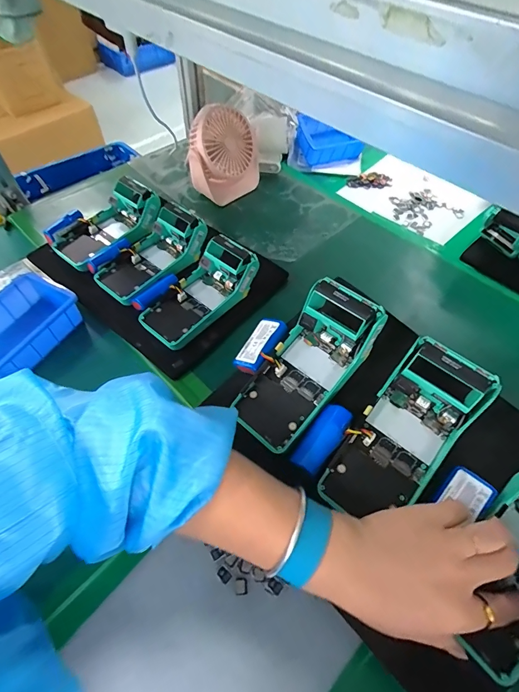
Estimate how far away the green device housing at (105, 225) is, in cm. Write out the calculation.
Opposite edges: (65, 261), (151, 190)
Real size ≈ 17.4 cm
Size in the image = √((151 − 65)² + (261 − 190)²) = 112 px
Focal length ≈ 360 px
Distance = focal length × real size / size in the image = 360 × 17.4 / 112 = 55.9 cm
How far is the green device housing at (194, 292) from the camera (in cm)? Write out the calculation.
Opposite edges: (247, 249), (159, 341)
Real size ≈ 17.7 cm
Size in the image = √((247 − 159)² + (341 − 249)²) = 127 px
Distance = focal length × real size / size in the image = 360 × 17.7 / 127 = 50.2 cm
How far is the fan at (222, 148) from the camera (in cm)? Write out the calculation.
Opposite edges: (222, 104), (222, 206)
Real size ≈ 18.1 cm
Size in the image = 206 − 104 = 102 px
Distance = focal length × real size / size in the image = 360 × 18.1 / 102 = 63.9 cm
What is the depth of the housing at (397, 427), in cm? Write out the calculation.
Opposite edges: (464, 357), (346, 512)
Real size ≈ 17.7 cm
Size in the image = √((464 − 346)² + (512 − 357)²) = 195 px
Distance = focal length × real size / size in the image = 360 × 17.7 / 195 = 32.7 cm
